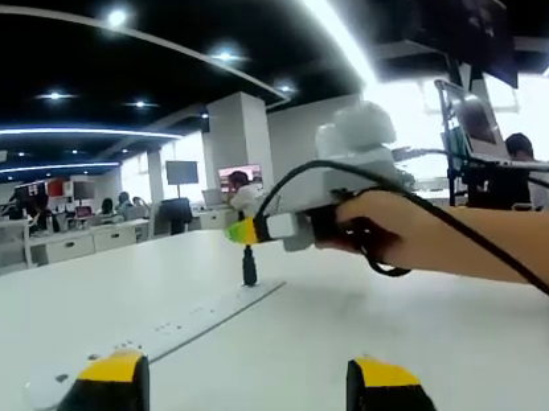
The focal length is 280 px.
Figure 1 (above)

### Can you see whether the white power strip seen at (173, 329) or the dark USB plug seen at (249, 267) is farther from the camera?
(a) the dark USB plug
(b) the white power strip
a

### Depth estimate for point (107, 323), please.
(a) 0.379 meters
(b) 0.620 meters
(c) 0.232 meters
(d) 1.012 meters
c

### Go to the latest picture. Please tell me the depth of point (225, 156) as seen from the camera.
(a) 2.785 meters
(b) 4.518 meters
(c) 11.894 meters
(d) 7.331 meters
b

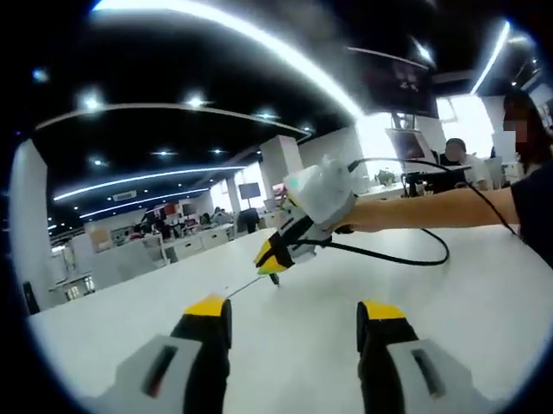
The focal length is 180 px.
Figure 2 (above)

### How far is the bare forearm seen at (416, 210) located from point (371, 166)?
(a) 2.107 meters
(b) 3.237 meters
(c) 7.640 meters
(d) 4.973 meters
d

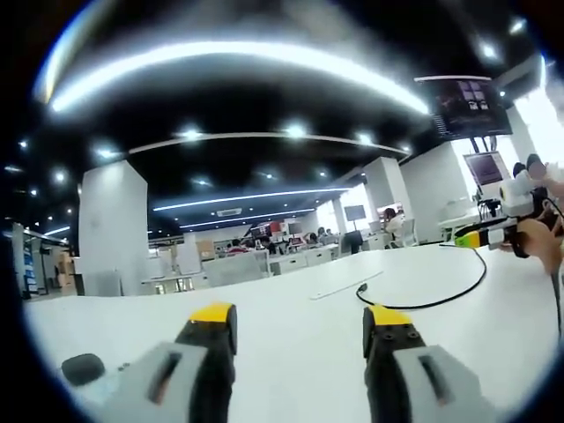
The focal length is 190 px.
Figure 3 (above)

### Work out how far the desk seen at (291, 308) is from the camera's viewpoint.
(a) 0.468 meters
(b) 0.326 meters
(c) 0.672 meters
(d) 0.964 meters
a

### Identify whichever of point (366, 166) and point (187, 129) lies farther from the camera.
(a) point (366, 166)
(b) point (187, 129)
a

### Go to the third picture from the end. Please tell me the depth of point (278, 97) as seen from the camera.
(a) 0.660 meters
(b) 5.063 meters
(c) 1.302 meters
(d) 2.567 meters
b

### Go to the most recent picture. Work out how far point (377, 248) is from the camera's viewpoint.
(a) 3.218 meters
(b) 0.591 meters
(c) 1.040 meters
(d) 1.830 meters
a

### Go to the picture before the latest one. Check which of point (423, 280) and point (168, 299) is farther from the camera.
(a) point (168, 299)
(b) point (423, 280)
a

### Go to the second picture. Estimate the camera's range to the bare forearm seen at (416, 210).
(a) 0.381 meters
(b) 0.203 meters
b

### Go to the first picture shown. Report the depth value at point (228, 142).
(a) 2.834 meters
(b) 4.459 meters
b

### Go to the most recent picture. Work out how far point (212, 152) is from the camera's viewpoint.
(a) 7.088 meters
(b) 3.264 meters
b

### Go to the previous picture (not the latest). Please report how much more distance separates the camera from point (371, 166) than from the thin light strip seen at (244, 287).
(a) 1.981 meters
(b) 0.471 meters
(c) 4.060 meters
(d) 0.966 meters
c

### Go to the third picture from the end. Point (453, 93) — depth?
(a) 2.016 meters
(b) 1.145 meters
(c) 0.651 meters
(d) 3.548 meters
c

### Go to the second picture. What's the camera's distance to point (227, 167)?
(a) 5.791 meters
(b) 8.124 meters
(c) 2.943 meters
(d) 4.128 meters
a

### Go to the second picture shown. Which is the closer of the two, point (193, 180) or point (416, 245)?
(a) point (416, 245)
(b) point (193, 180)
a

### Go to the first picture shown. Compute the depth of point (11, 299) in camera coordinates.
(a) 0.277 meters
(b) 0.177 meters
a

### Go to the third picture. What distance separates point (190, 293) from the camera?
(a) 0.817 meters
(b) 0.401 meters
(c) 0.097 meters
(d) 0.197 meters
a

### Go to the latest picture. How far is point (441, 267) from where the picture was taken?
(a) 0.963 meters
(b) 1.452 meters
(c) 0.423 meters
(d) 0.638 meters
c

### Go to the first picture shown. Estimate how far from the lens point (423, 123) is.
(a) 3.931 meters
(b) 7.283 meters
a

